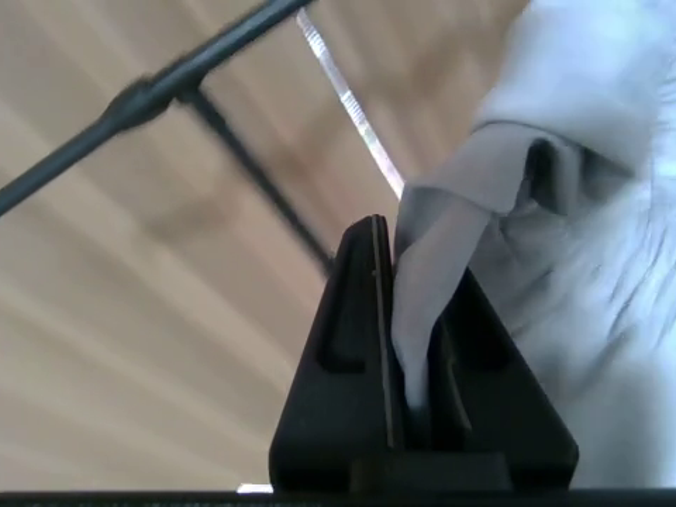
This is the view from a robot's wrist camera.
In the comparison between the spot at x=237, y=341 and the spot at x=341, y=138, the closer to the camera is the spot at x=341, y=138.
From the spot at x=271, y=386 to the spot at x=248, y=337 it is 168 mm.
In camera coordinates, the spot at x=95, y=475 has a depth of 1081 mm.
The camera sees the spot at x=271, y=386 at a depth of 1027 mm.
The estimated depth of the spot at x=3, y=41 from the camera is 562 mm.
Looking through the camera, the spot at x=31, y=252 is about 727 mm away.
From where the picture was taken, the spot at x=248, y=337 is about 923 mm away.
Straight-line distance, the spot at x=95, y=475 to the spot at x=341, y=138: 967 mm.
